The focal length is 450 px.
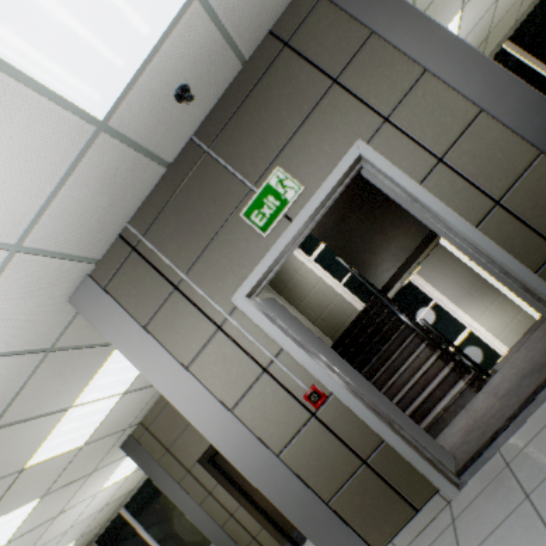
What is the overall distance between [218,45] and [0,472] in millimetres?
4922

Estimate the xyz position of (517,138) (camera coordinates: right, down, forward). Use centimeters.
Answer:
(169, -92, 302)

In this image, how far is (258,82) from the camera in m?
3.65

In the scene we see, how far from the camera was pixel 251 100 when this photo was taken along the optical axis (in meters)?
3.66

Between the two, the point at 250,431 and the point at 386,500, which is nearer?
the point at 386,500

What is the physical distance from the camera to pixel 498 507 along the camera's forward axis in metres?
2.26

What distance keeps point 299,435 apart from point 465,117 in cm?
260

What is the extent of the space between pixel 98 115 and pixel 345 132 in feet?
5.47

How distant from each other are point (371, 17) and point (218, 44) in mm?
1129

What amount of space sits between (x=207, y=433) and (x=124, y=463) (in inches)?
240

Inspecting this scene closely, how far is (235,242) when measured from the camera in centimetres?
360

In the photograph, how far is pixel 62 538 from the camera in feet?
28.8

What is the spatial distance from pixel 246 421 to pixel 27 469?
3.68m

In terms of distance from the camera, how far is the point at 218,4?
3.13 m

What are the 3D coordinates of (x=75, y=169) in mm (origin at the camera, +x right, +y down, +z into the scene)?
(-1269, -658, 3144)

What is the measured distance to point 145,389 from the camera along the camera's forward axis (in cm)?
680

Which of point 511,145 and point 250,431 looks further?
point 250,431

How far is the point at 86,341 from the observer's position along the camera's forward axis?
4.65 metres

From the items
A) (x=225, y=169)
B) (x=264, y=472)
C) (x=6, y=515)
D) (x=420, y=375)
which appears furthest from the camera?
(x=6, y=515)

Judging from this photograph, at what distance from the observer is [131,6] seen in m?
2.69

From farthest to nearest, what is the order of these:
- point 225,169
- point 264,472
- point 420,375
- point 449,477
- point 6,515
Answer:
point 6,515 > point 420,375 > point 225,169 > point 264,472 > point 449,477

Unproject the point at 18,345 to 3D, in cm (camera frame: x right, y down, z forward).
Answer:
(-207, 62, 389)

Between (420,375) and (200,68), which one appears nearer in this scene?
(200,68)
